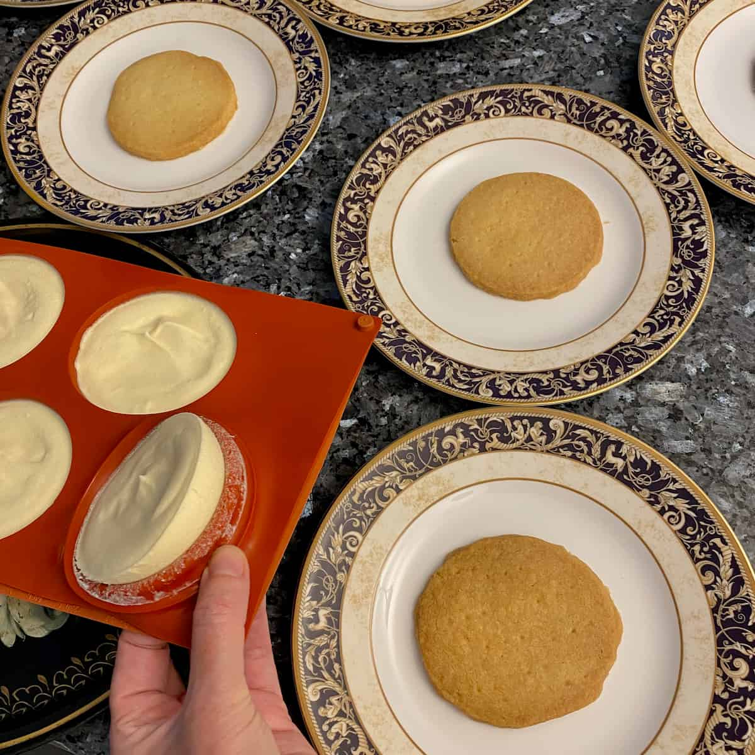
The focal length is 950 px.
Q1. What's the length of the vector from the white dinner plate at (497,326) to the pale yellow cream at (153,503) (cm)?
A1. 19.0 centimetres.

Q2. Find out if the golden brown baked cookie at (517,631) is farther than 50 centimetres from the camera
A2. No.

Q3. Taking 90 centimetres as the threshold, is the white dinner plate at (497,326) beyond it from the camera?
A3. No.

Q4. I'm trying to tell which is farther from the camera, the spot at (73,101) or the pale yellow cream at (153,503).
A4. The spot at (73,101).

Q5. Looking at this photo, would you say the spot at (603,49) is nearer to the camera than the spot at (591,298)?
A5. No.

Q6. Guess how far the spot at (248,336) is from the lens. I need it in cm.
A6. 42.5 centimetres.

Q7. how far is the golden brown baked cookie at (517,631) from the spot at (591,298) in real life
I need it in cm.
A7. 16.8 centimetres.

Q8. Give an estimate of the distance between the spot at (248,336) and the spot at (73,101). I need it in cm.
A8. 22.0 centimetres.

